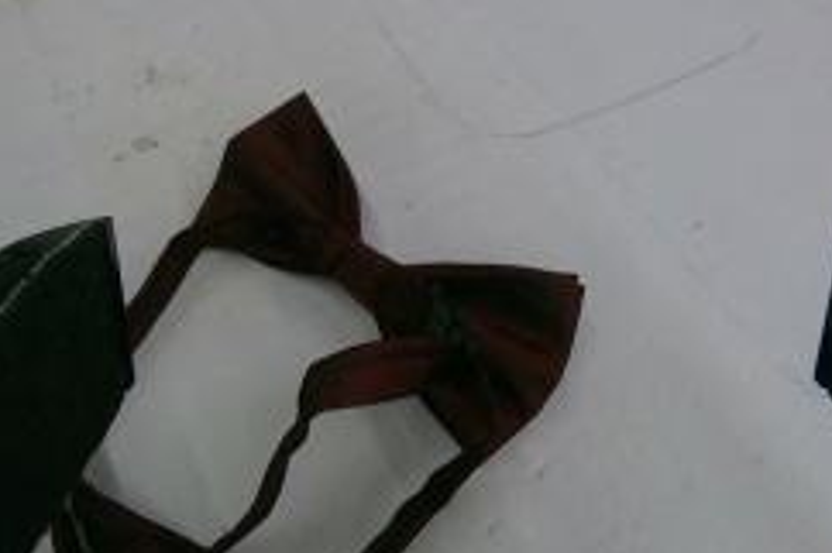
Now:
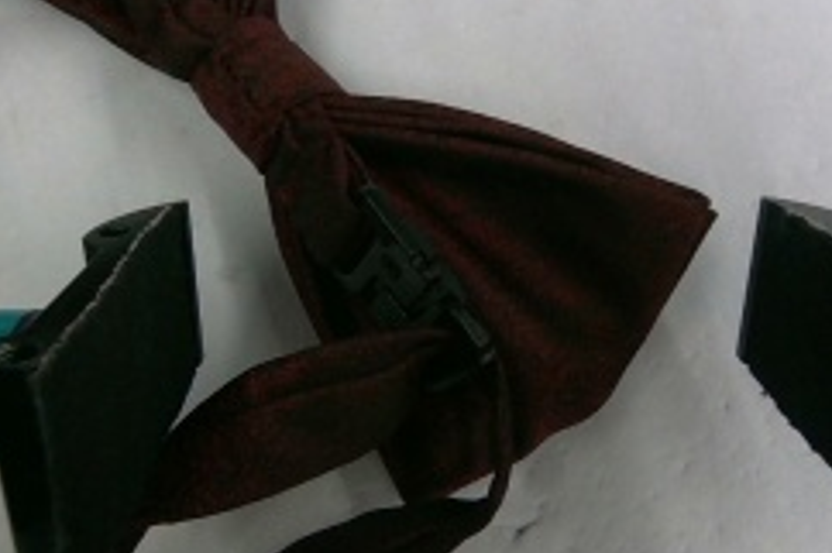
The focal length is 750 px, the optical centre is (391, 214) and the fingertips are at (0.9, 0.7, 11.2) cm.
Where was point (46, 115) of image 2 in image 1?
[242, 308]
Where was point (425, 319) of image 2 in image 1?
[450, 340]
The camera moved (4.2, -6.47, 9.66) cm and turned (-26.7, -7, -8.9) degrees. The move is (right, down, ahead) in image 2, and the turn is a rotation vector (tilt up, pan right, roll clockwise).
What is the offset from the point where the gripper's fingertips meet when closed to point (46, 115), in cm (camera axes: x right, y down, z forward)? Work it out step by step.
Match in image 1: (242, 308)
Lens distortion: small
Without the rotation = (242, 308) rotated by (26.7, 7, 8.9) degrees = (346, -69)
Disparity in x = 346 − 46 = 300 px
Pixels from centre = 346 − 391 = -45 px
Depth = (focal length × move right − pixels from centre × move ahead) / disparity = (750 × 4.2 − (-45) × 9.66) / 300 = (3150 − (-434.7)) / 300 = 3584.7 / 300 = 11.9 cm
Right of the camera = (x − centre x) × depth / focal length = (46 − 391) × 11.9 / 750 = -5.5 cm
Down from the camera = (y − centre y) × depth / focal length = (115 − 214) × 11.9 / 750 = -1.6 cm
Offset = (right, down, depth) − fingertips = (-5.5, -1.6, 11.9) − (0.9, 0.7, 11.2) = (-6.4, -2.3, 0.7) cm
Is that point where the fingertips would close? no
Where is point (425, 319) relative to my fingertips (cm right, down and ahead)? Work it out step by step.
Match in image 1: (450, 340)
Lens distortion: small
Without the rotation = (450, 340) rotated by (26.7, 7, 8.9) degrees = (555, -2)
Disparity in y = -2 − 319 = -321 px
Pixels from centre = -2 − 214 = -216 px
Depth = (focal length × move down − pixels from centre × move ahead) / disparity = (750 × (-6.47) − (-216) × 9.66) / (-321) = (-4852.5 − (-2086.56)) / (-321) = -2765.94 / (-321) = 8.6 cm
Right of the camera = (x − centre x) × depth / focal length = (425 − 391) × 8.6 / 750 = 0.4 cm
Down from the camera = (y − centre y) × depth / focal length = (319 − 214) × 8.6 / 750 = 1.2 cm
Offset = (right, down, depth) − fingertips = (0.4, 1.2, 8.6) − (0.9, 0.7, 11.2) = (-0.5, 0.5, -2.6) cm
Is that point where the fingertips would close? maybe
